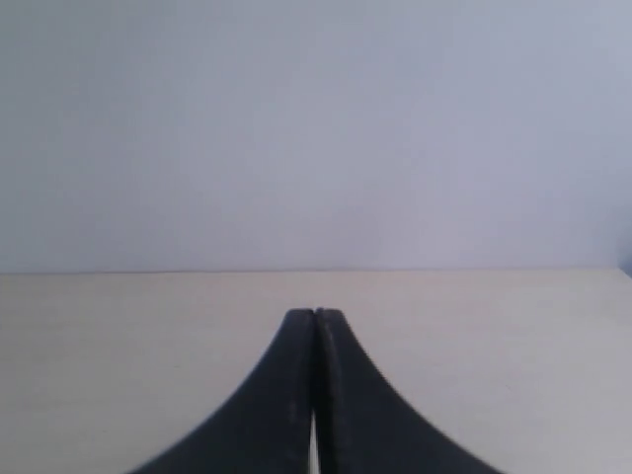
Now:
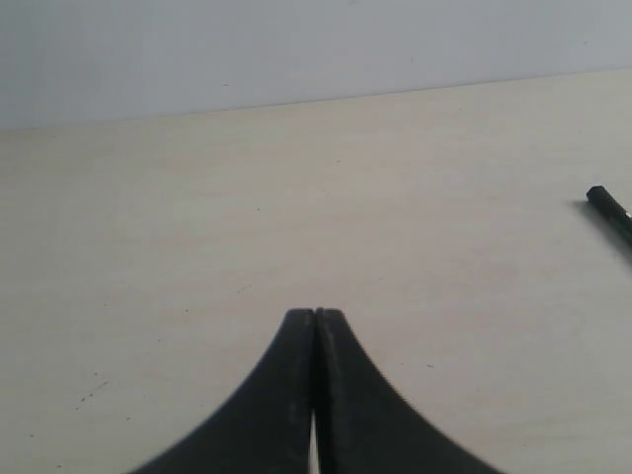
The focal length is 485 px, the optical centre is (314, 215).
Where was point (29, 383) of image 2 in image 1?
out of view
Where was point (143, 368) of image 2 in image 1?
out of view
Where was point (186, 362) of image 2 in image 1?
out of view
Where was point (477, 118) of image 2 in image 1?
hidden
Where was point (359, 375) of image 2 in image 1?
on the gripper
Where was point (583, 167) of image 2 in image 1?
hidden
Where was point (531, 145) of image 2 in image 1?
hidden
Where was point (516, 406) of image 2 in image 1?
out of view
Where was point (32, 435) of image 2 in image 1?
out of view
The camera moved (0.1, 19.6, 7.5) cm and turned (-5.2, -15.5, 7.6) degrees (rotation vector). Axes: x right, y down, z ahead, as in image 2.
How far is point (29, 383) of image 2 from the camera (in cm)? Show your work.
In image 1: out of view, so can't triangulate
Estimated depth ~ 32.0 cm
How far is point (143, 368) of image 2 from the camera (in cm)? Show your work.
In image 1: out of view, so can't triangulate
Estimated depth ~ 32.1 cm
